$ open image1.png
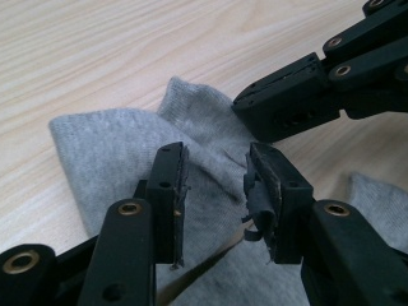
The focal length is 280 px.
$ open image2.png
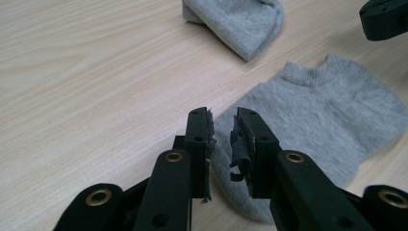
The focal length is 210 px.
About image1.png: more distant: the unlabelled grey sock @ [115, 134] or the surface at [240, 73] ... the surface at [240, 73]
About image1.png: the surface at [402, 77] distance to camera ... 3 inches
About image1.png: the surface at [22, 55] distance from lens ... 7 inches
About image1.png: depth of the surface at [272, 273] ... 4 inches
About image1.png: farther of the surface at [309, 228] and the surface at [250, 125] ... the surface at [250, 125]
